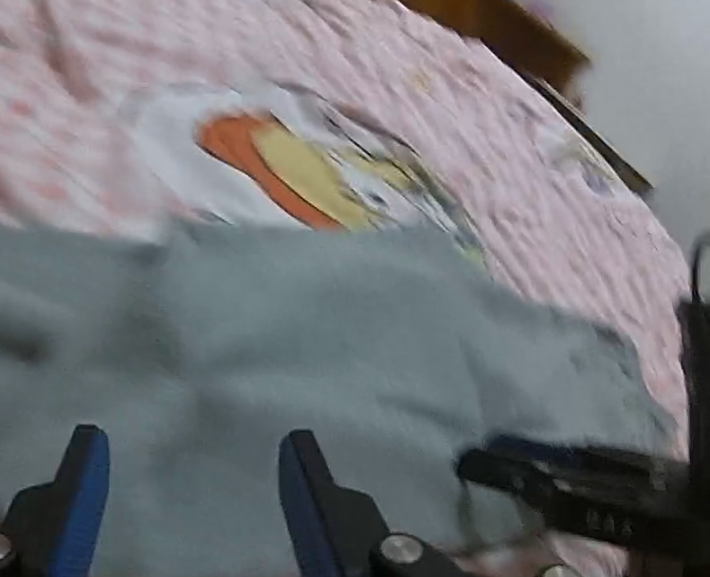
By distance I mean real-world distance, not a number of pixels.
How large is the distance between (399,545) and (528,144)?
0.92 m

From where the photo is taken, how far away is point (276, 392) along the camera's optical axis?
0.21 meters

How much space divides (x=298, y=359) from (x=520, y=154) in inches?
28.94

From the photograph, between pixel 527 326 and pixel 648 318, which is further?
pixel 648 318

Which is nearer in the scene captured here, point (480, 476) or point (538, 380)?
point (480, 476)

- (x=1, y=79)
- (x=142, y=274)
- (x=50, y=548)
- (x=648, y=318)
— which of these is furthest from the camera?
(x=648, y=318)

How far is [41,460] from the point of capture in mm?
153

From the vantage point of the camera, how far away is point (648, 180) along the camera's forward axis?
200.9 centimetres

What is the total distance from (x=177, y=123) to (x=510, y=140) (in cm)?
64.3

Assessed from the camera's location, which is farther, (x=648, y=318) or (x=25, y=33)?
(x=648, y=318)

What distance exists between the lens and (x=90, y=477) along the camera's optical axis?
0.296 feet

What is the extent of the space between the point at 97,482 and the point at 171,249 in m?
0.15

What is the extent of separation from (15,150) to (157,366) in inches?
6.45

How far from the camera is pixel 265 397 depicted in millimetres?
207

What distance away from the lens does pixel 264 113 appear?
0.48 metres

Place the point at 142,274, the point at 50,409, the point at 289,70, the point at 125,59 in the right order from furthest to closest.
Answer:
the point at 289,70, the point at 125,59, the point at 142,274, the point at 50,409

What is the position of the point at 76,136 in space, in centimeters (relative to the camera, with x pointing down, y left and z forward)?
(-10.2, 17.6, 31.5)

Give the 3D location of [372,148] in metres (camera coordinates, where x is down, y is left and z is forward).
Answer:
(-0.133, -0.020, 0.524)

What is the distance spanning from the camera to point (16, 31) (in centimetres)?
34.4

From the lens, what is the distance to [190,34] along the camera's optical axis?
0.48m

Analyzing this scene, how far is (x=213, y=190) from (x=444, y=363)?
173 mm

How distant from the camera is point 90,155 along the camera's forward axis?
30.5 centimetres

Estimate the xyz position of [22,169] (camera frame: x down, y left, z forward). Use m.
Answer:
(-0.061, 0.160, 0.231)
